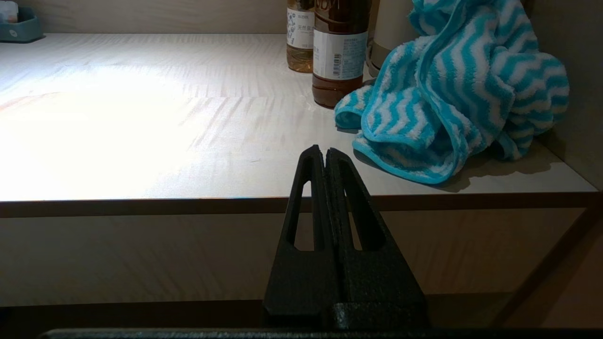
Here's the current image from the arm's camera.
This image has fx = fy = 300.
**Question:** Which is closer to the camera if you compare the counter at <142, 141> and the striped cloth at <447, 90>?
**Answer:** striped cloth

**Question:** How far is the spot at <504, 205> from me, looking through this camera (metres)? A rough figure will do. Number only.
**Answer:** 0.28

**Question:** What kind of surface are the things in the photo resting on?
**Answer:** They are resting on a pale, flat counter or shelf with a darker front edge.

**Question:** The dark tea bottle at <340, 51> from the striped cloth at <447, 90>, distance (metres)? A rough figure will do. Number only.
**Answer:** 0.13

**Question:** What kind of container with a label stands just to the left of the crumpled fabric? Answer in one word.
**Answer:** Bottle

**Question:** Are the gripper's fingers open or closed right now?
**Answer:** Closed, or very nearly so

